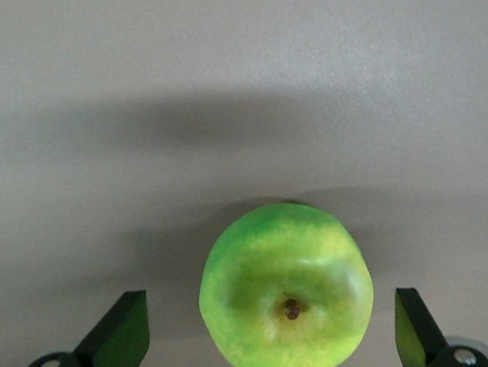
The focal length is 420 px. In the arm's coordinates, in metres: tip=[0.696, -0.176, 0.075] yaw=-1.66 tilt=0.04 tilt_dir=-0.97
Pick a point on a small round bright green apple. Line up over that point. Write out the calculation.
Small round bright green apple: at (288, 290)
Where the gripper would land: (272, 277)
Offset right in the picture: about 0.007 m
Offset up in the picture: about -0.006 m
Picture right, in the arm's axes = (cos(yaw), sin(yaw)) = (cos(-1.66), sin(-1.66)) = (-0.089, -0.996)
Picture up, in the arm's axes = (-sin(yaw), cos(yaw)) = (0.996, -0.089)
Move = offset right * picture right + offset up * picture up = 0.007 * (-0.089, -0.996) + (-0.006) * (0.996, -0.089) = (-0.007, -0.006) m
Goal = tip + move = (0.696, -0.176) + (-0.007, -0.006) = (0.689, -0.182) m
Distance to move = sqrt((-0.007)^2 + (-0.006)^2) = 0.009 m
Already lined up (within 0.02 m)? 0.009 < 0.02, so yes
